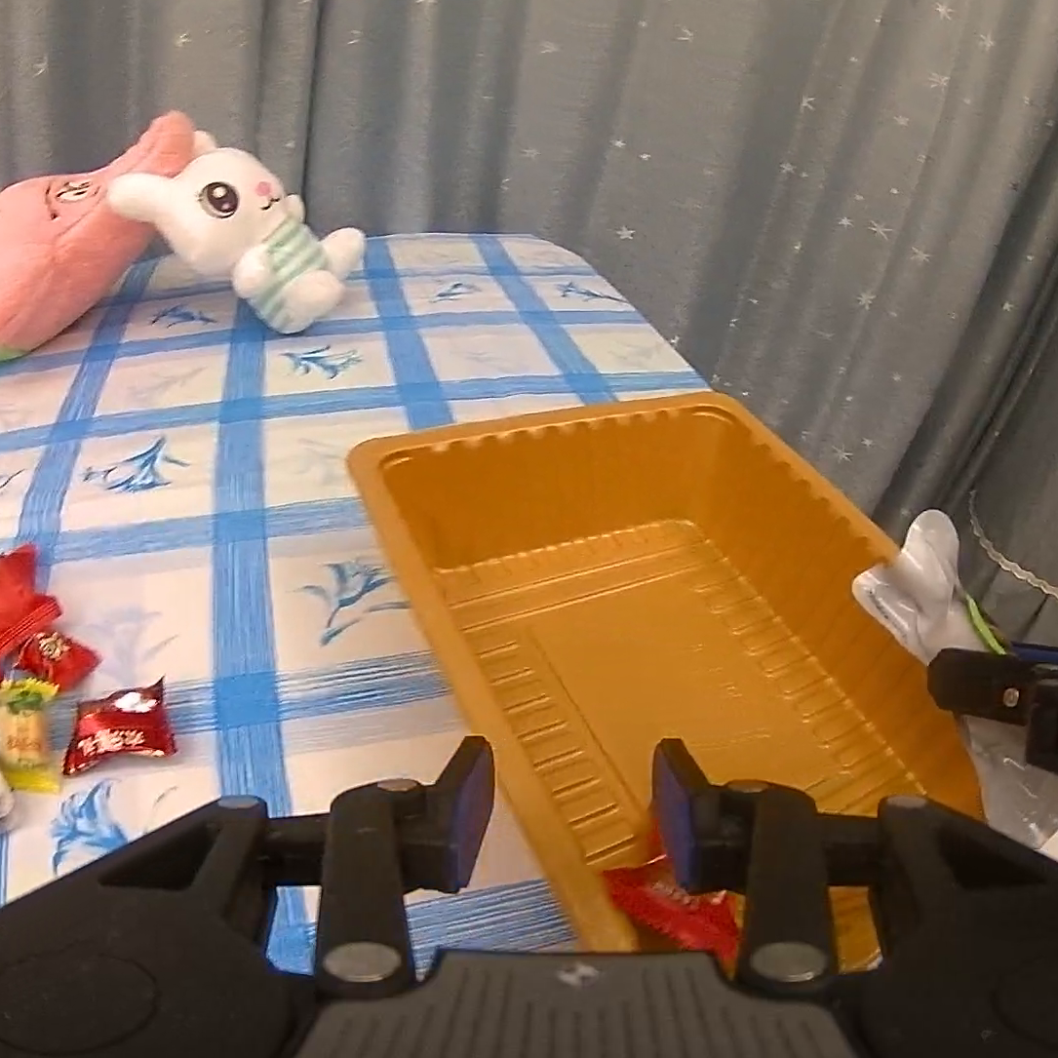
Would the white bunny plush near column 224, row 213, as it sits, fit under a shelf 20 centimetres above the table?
Yes
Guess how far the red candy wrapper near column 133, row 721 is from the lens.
24 centimetres
